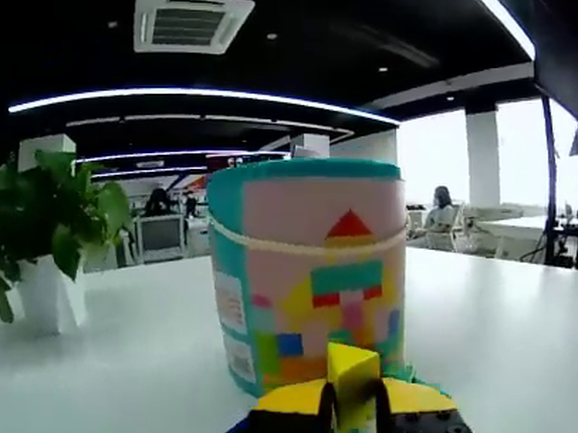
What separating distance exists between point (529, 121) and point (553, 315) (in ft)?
15.822

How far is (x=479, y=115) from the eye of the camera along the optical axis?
4113 millimetres

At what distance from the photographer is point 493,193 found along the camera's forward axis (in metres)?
3.981

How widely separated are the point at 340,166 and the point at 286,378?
17.2 cm

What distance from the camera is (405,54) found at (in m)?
3.279

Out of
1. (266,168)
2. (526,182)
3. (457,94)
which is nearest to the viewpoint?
(266,168)

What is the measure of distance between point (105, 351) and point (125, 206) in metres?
0.261

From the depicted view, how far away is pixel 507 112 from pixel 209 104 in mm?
5012

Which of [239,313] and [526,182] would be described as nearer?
[239,313]

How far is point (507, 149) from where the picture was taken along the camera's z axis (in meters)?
3.769

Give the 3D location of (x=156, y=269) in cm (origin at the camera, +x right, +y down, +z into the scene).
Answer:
(-42.9, 15.3, 88.3)

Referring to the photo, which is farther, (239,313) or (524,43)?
(524,43)

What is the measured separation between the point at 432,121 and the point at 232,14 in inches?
169.05

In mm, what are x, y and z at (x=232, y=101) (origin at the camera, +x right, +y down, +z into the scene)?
(-1048, -2000, 4904)

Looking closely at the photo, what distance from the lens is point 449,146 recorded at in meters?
4.661

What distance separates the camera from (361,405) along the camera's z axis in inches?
3.90

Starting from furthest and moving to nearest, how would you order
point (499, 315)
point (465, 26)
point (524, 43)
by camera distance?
point (465, 26)
point (524, 43)
point (499, 315)

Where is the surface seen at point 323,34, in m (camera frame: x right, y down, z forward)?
(0.281, -2.079, 2.943)

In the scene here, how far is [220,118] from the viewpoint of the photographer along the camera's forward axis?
17.534ft

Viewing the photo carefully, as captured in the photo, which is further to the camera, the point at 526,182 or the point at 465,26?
the point at 526,182

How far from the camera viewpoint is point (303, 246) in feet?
0.684

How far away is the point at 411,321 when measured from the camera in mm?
376

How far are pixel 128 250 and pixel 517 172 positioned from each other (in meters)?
5.365
